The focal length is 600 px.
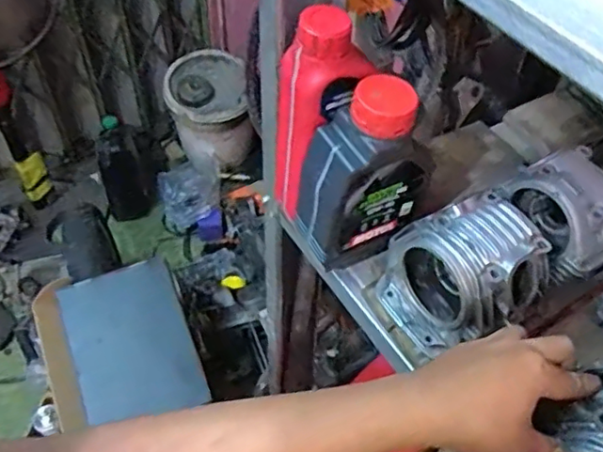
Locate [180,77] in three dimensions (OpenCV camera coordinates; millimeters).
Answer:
(-379, -466, 1908)

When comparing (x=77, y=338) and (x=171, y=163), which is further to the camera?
(x=171, y=163)

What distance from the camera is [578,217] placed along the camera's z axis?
556 mm

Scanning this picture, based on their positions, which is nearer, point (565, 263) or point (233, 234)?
point (565, 263)

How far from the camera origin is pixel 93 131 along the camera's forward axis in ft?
6.896

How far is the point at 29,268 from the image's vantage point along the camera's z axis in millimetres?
1826

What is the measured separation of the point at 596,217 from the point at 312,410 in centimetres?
34.4

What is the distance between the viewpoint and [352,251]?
606 millimetres

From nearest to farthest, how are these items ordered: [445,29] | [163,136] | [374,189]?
1. [374,189]
2. [445,29]
3. [163,136]

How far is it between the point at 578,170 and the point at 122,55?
6.048ft

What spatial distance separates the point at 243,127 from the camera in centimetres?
192.9

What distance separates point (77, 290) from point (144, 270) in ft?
0.466

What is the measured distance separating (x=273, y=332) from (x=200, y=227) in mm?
1035

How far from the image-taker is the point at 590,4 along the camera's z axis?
0.253 m

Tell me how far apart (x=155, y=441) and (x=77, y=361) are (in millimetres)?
925

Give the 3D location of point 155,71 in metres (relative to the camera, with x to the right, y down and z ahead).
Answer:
(-0.520, -0.553, 2.185)

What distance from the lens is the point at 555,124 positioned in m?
0.760

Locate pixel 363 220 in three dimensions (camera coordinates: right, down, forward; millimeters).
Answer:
(60, -5, 569)

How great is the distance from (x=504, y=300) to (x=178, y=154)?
1.815 m

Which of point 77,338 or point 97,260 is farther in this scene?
point 97,260

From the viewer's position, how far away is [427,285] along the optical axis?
584 millimetres

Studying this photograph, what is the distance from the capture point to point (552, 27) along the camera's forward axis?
254mm

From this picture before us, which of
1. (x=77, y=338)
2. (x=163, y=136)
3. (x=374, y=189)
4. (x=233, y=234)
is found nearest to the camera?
(x=374, y=189)
